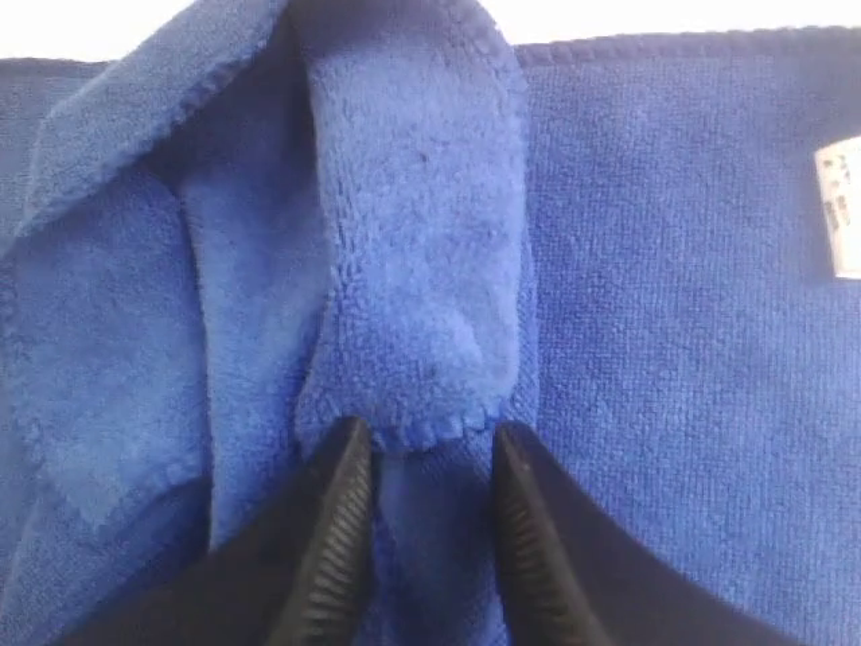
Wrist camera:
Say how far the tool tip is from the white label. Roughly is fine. about 96mm
